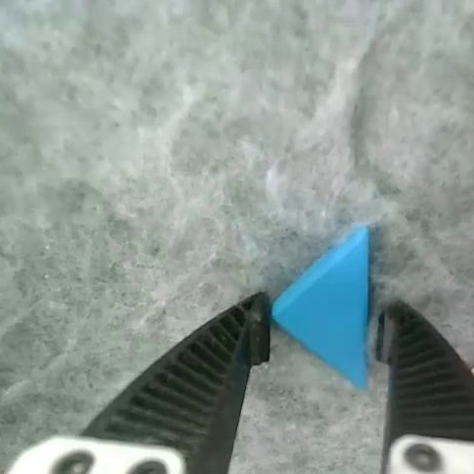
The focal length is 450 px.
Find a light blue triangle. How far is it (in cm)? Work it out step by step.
Pixel: (331, 297)
Edge pixels: (274, 303), (370, 307)
Apparent span = √((370 − 274)² + (307 − 303)²) = 96 px
True span ≈ 2.5 cm
Depth = focal length × true span / apparent span = 450 × 2.5 / 96 = 11.7 cm
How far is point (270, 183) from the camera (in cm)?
11.0
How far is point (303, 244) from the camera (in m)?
0.115
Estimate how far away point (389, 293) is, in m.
0.119
